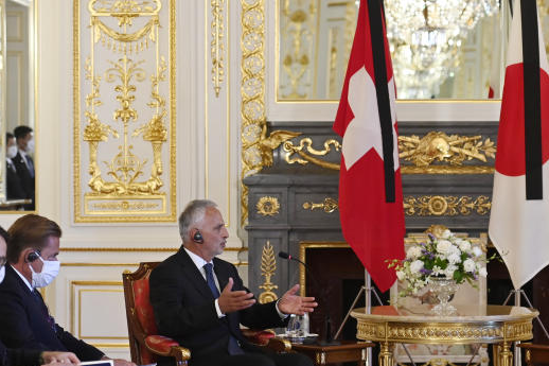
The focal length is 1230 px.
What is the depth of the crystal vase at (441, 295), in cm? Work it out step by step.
Edge pixels: (442, 276), (442, 315)
True size: about 18.7 cm
Apparent size = 315 - 276 = 39 px
Distance from the camera = focal length * true size / apparent size = 1230 * 18.7 / 39 = 589.8 cm
